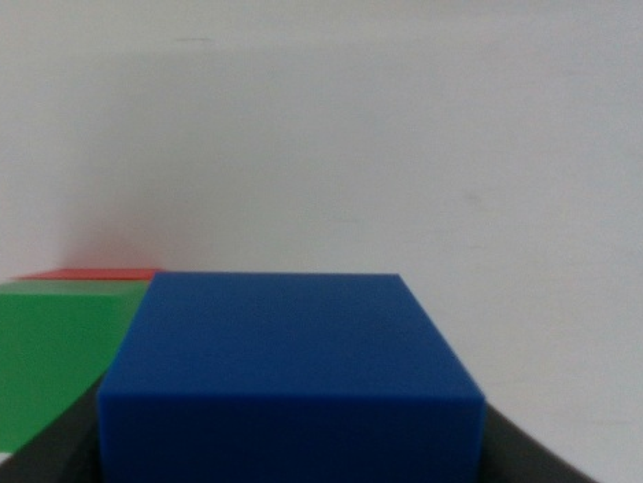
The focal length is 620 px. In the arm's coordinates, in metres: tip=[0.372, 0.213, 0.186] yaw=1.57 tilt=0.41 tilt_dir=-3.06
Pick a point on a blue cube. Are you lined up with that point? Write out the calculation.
Blue cube: pixel (289, 386)
Going straight down, the gripper lands at: (271, 417)
Error right in the image ≈ 0.002 m
Error up in the image ≈ 0.010 m
Image right, in the arm's axes = (cos(yaw), sin(yaw)) = (cos(1.57), sin(1.57)) = (0.001, 1.000)
Image up, in the arm's axes = (-sin(yaw), cos(yaw)) = (-1.000, 0.001)
Move = error right × image right + error up × image up = 0.002 × (0.001, 1.000) + 0.010 × (-1.000, 0.001) = (-0.010, 0.002) m
Goal = tip + move = (0.372, 0.213) + (-0.010, 0.002) = (0.362, 0.215) m
Length of the move = √((-0.010)² + 0.002²) = 0.010 m
Lined up (within 0.02 m)? 0.010 < 0.02, so yes
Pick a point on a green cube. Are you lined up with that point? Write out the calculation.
Green cube: pixel (43, 328)
Going straight down, the gripper lands at: (271, 417)
Error right in the image ≈ -0.067 m
Error up in the image ≈ 0.013 m
Image right, in the arm's axes = (cos(yaw), sin(yaw)) = (cos(1.57), sin(1.57)) = (0.001, 1.000)
Image up, in the arm's axes = (-sin(yaw), cos(yaw)) = (-1.000, 0.001)
Move = error right × image right + error up × image up = -0.067 × (0.001, 1.000) + 0.013 × (-1.000, 0.001) = (-0.013, -0.067) m
Goal = tip + move = (0.372, 0.213) + (-0.013, -0.067) = (0.359, 0.146) m
Length of the move = √((-0.013)² + (-0.067)²) = 0.068 m
Lined up (within 0.02 m)? 0.068 ≥ 0.02, so no
